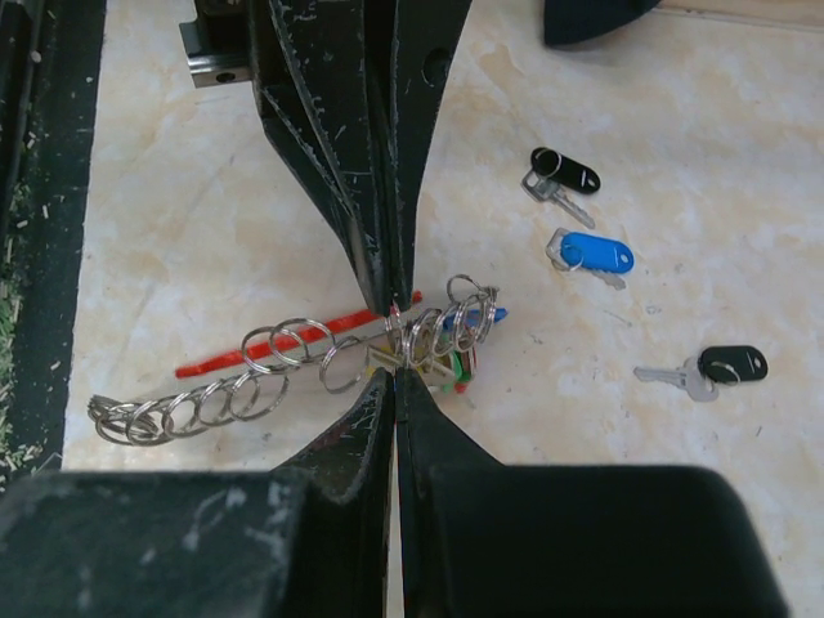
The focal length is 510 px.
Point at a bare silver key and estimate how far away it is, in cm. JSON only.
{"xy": [545, 189], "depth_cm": 31.2}
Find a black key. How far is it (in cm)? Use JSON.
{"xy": [725, 363], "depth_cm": 29.3}
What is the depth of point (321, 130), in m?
0.124
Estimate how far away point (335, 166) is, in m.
0.132
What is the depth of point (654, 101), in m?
0.361
